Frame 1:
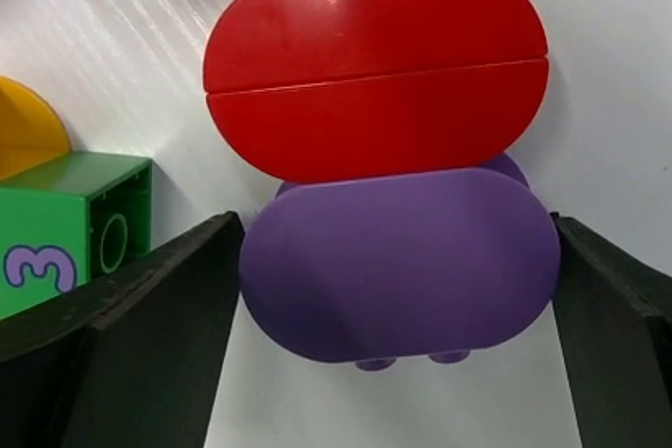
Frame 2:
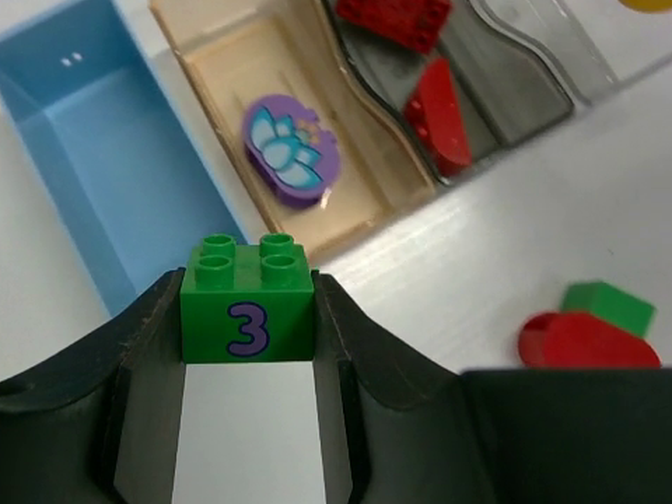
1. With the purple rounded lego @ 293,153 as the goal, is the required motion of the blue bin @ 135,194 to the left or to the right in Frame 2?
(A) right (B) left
A
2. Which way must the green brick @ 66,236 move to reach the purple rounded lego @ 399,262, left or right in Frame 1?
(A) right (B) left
A
